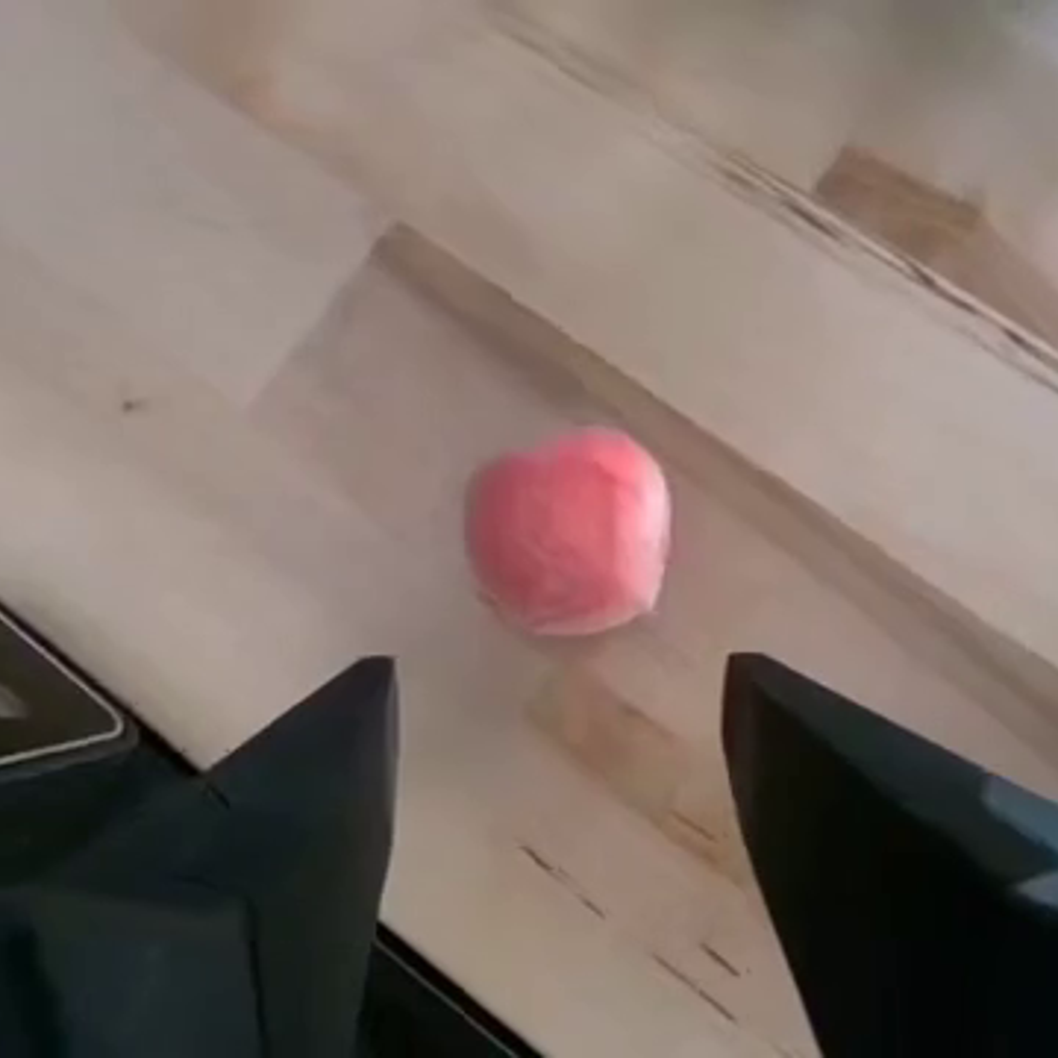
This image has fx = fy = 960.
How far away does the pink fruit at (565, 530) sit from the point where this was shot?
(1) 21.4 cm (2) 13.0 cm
2
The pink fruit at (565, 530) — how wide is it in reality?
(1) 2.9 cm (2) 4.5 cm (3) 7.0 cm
1
